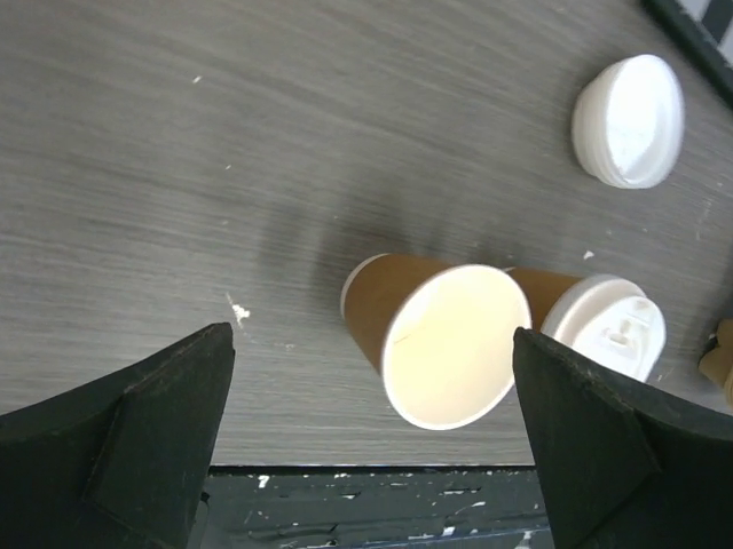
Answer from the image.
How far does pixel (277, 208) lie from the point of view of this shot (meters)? 0.284
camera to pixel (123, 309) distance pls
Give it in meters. 0.264
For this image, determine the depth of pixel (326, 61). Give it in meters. 0.275
